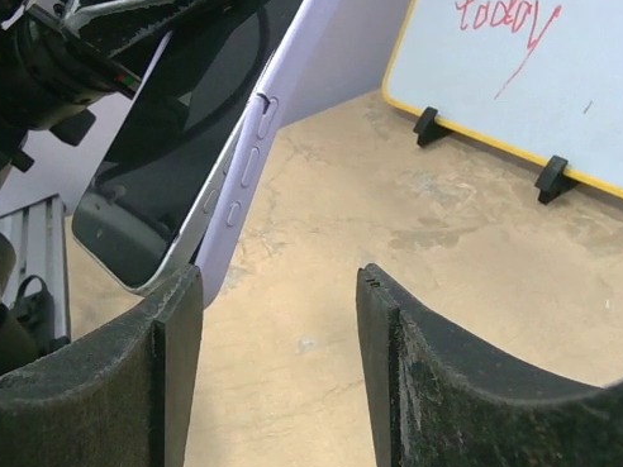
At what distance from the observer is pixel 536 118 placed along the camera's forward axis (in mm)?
487

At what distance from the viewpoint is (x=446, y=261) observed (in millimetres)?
451

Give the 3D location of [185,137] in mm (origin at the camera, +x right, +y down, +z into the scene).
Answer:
(-39, -29, 166)

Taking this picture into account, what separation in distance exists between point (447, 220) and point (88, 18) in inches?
14.29

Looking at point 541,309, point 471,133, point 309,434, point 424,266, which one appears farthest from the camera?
point 471,133

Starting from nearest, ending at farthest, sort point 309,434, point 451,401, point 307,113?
point 451,401
point 309,434
point 307,113

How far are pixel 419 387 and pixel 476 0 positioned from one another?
0.546 meters

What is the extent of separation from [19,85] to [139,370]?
0.806 ft

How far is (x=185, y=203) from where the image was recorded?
0.152 meters

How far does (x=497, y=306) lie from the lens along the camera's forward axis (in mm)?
405

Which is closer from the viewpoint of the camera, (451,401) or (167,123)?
(451,401)

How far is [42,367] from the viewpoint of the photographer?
0.262 feet

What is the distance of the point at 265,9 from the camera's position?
166 millimetres

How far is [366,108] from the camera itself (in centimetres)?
68.2

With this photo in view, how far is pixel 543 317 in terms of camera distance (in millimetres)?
390

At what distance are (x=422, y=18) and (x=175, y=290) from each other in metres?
0.559

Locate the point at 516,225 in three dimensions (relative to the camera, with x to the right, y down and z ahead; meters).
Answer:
(0.169, -0.007, 0.465)

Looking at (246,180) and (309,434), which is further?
(309,434)

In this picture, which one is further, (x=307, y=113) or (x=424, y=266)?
(x=307, y=113)

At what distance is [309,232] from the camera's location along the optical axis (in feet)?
1.701

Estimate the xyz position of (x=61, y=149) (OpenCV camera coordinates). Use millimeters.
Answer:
(-299, -100, 640)

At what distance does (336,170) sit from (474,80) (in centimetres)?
16.3

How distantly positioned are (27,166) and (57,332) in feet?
0.707
